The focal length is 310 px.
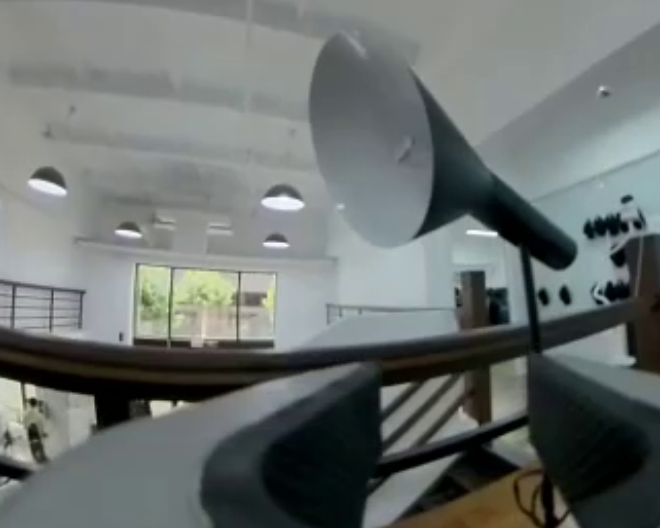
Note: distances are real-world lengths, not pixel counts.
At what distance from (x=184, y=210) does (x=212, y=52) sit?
3.456 m

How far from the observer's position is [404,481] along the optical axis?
1.863m

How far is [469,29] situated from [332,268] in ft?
17.364

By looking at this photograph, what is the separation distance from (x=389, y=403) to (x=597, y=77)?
2.430m

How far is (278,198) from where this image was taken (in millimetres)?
3966

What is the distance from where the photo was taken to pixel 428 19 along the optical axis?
248.8cm

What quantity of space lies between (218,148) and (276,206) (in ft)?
6.199

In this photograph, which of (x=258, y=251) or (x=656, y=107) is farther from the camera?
(x=258, y=251)

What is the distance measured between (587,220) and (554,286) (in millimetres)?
1032

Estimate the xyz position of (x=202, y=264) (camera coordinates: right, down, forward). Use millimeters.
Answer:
(-2460, 39, 6278)

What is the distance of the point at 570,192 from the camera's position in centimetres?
315.9

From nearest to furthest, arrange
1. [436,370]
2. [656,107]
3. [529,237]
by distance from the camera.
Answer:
[529,237]
[436,370]
[656,107]

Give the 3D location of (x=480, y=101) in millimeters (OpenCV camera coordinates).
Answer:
(1090, -1256, 1964)

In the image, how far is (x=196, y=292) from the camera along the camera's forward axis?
668.9 centimetres

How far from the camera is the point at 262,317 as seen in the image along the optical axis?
6865 mm

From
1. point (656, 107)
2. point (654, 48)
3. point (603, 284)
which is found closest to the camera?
point (654, 48)

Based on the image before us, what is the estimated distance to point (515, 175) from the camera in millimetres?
3965

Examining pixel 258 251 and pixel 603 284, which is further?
pixel 258 251

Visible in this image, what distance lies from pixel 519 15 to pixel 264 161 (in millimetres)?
4515

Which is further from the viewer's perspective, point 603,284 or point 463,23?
point 603,284

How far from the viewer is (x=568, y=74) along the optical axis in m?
1.129

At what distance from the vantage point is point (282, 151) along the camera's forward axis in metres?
5.133

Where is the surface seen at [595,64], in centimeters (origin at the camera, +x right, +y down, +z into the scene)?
(127.7, -101.4, 96.0)
